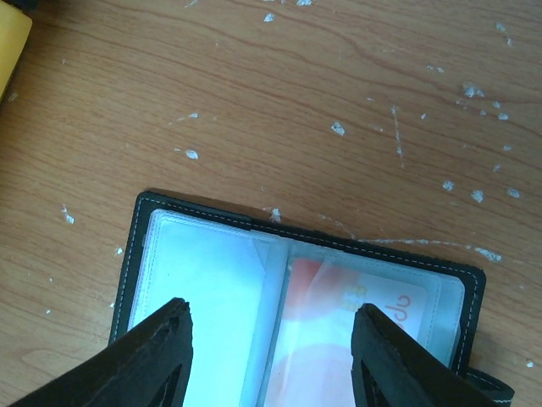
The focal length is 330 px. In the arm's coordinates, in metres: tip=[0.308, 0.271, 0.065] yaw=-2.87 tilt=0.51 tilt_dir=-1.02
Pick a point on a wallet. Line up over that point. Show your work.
Wallet: at (275, 292)
Going straight down, the gripper lands at: (292, 280)
Gap right in the picture ≈ -0.008 m
Gap up in the picture ≈ -0.005 m
Picture right, in the arm's axes = (cos(yaw), sin(yaw)) = (cos(-2.87), sin(-2.87)) = (-0.963, -0.268)
Picture up, in the arm's axes = (-sin(yaw), cos(yaw)) = (0.268, -0.963)
Move = gap right × picture right + gap up × picture up = -0.008 × (-0.963, -0.268) + (-0.005) × (0.268, -0.963) = (0.006, 0.007) m
Target = tip + move = (0.308, 0.271) + (0.006, 0.007) = (0.314, 0.278) m
Distance to move = √(0.006² + 0.007²) = 0.009 m
Lined up to begin with (within 0.02 m)? 0.009 < 0.02, so yes
